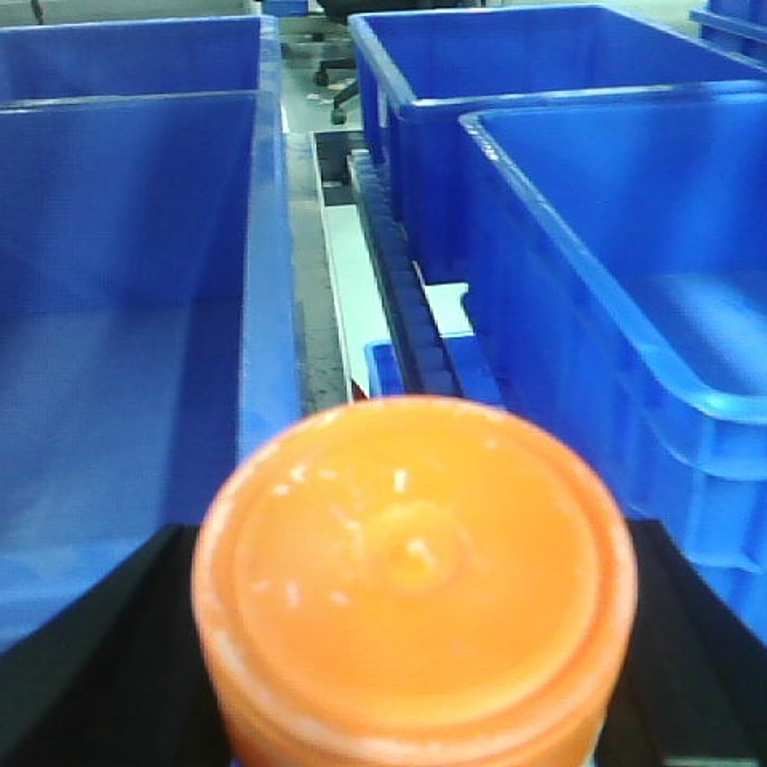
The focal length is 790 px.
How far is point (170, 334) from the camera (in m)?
0.61
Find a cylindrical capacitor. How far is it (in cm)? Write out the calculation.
Location: (413, 576)
Edges: (192, 580), (636, 580)
Size in the image = 636 - 192 = 444 px
Real size ≈ 4.9 cm
Depth = focal length × real size / size in the image = 790 × 4.9 / 444 = 8.7 cm
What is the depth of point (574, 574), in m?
0.09
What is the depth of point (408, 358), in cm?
62.5
